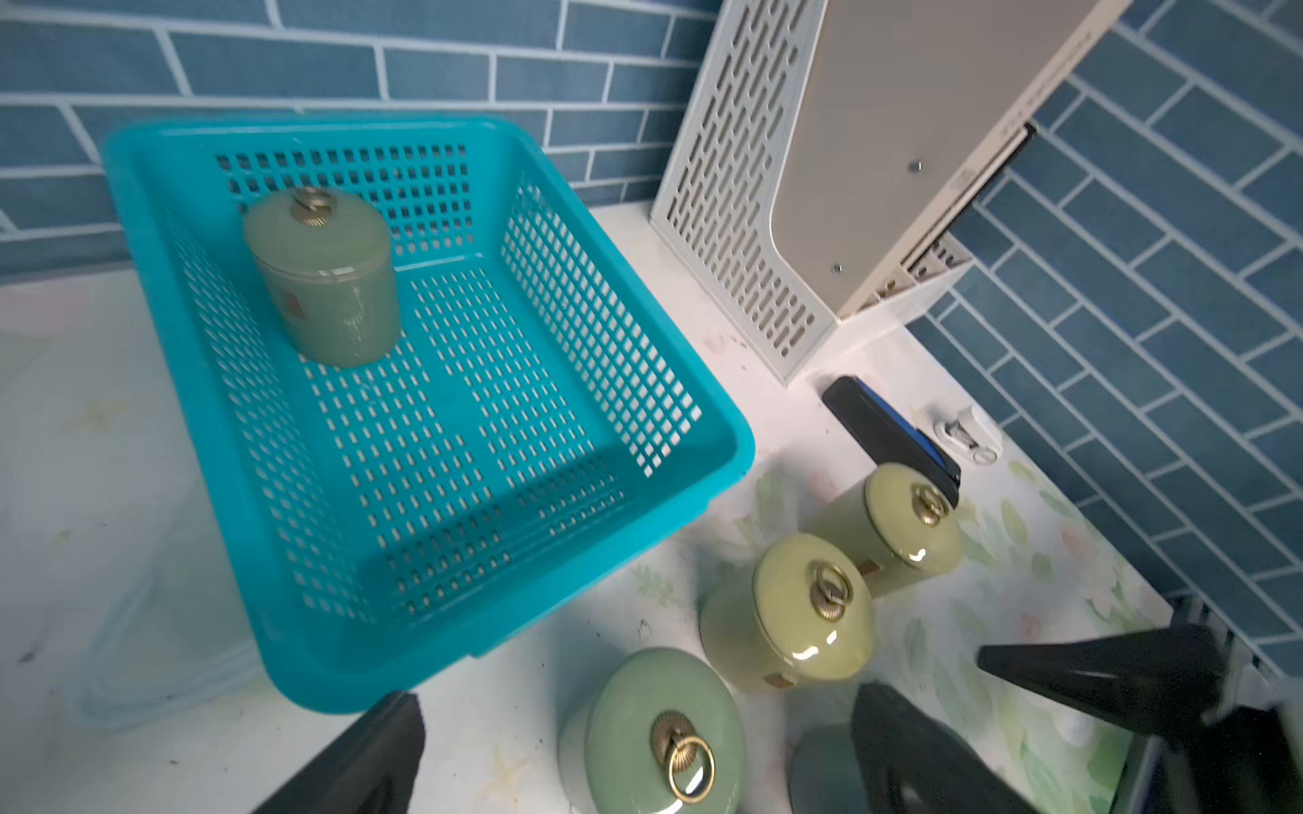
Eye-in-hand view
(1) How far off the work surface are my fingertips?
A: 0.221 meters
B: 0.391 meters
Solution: A
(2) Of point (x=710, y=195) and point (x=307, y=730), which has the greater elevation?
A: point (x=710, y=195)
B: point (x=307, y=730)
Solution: A
